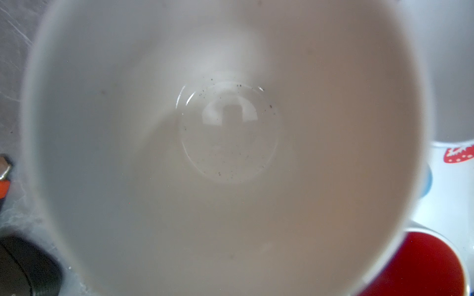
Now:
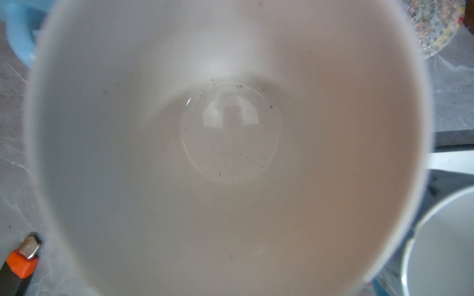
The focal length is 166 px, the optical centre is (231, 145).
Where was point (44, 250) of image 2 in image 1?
[16, 174]
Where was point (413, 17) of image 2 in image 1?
out of view
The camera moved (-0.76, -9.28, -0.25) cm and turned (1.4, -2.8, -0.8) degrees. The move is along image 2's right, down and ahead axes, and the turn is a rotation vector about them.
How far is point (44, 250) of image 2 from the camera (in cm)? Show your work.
Match in image 1: (16, 174)
Lens distortion: small, but non-square pixels can throw off triangulation
Depth by eye ≈ 21.1 cm
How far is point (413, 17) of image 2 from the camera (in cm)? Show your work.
Match in image 1: out of view, so can't triangulate
Depth by eye ≈ 17.1 cm
